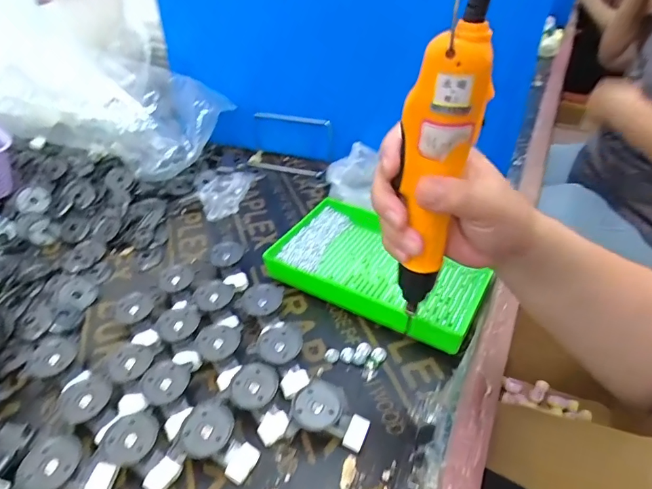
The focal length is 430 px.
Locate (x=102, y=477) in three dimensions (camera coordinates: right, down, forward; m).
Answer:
(-0.179, 0.186, 0.341)

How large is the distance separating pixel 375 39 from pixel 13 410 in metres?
0.535

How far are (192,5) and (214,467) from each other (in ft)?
2.257

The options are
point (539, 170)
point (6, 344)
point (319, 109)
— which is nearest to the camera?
point (6, 344)

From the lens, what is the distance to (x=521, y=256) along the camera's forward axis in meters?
0.305

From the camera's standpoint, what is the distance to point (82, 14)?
2.867 feet

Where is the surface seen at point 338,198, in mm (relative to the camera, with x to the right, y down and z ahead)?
(18, -66, 606)

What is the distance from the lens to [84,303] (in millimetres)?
513

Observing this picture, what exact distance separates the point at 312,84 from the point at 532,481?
866mm

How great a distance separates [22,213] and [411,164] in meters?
0.604

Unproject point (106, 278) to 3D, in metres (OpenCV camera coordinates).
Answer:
(-0.284, 0.044, 0.552)

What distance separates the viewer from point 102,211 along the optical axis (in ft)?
2.040

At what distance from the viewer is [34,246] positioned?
602mm

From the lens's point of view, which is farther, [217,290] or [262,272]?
[262,272]

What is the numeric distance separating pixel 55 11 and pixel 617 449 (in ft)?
4.513

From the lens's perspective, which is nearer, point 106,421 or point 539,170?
point 106,421

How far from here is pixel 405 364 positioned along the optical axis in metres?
0.429

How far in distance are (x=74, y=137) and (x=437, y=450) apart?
72.6 centimetres

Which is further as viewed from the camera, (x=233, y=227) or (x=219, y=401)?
(x=233, y=227)

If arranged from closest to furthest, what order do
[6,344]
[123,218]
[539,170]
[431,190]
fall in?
[431,190]
[6,344]
[123,218]
[539,170]

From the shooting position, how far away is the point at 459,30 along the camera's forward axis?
0.219 meters

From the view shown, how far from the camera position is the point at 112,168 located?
0.683 meters

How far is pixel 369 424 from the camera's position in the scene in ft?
1.218
